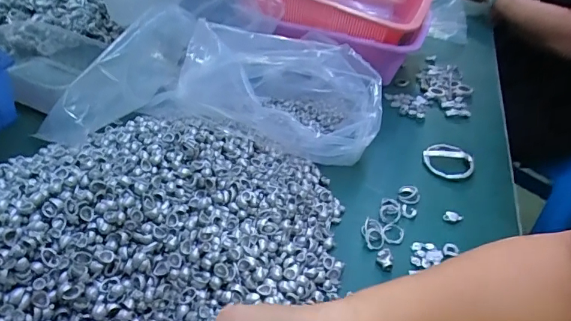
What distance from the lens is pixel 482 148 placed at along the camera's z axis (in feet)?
1.767

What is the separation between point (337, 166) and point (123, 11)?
374 millimetres

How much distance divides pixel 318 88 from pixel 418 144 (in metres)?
0.150

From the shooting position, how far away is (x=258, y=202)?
41.4cm

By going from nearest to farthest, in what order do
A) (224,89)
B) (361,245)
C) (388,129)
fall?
(361,245) < (224,89) < (388,129)

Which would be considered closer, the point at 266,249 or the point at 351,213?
the point at 266,249

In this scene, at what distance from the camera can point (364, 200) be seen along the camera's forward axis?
47.6cm

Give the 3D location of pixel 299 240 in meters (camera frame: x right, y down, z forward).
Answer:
(0.013, 0.075, 0.408)

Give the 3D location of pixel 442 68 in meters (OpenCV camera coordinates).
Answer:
(0.249, -0.146, 0.686)

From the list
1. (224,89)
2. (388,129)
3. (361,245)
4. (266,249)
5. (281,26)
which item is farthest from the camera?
(281,26)

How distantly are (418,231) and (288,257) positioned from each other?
0.478 feet

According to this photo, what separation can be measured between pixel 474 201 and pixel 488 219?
27 millimetres

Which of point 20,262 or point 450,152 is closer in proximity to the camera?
point 20,262

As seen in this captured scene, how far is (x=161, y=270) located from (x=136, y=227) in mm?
46

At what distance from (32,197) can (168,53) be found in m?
0.343

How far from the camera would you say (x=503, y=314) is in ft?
0.912

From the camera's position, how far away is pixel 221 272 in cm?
35.0

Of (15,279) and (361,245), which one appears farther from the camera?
(361,245)

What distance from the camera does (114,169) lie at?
0.390 metres

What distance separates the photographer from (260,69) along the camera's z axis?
526mm

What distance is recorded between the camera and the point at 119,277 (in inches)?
13.12

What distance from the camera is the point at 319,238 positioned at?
0.419 meters

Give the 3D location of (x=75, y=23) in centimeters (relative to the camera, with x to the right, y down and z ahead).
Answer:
(-35.5, -23.2, 71.9)
